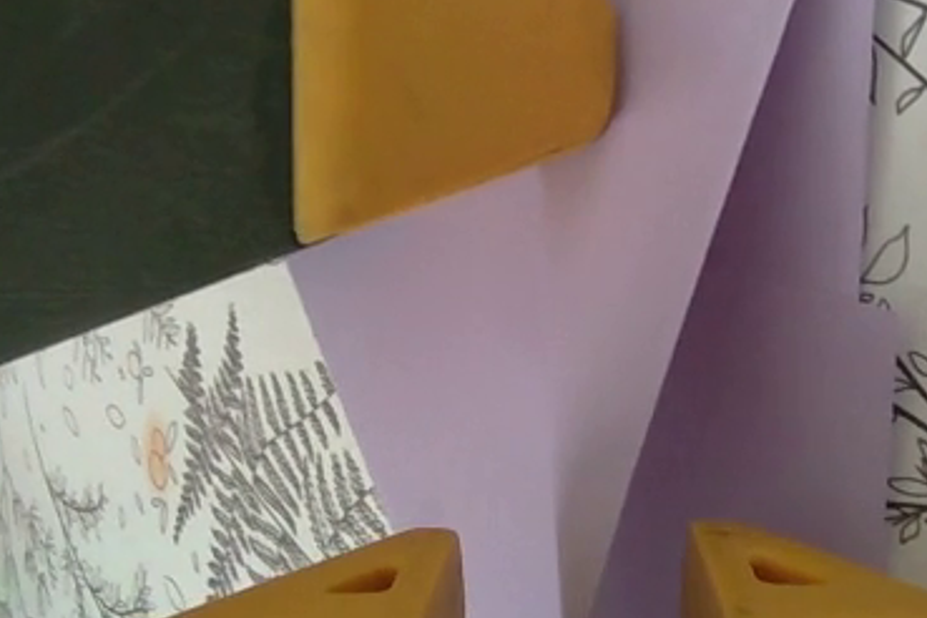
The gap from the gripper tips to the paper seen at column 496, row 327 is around 4.3 centimetres.
